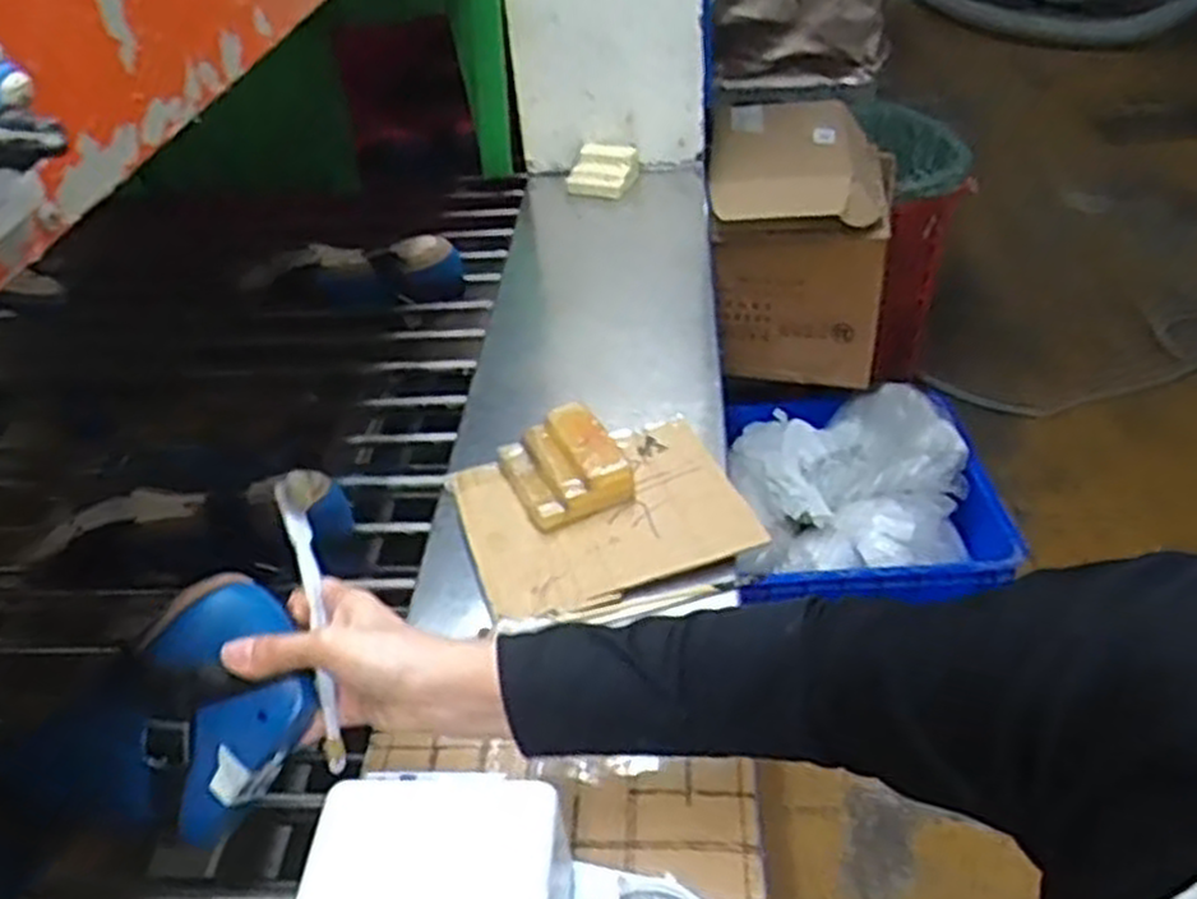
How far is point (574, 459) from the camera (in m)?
0.723
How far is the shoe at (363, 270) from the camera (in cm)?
111.8
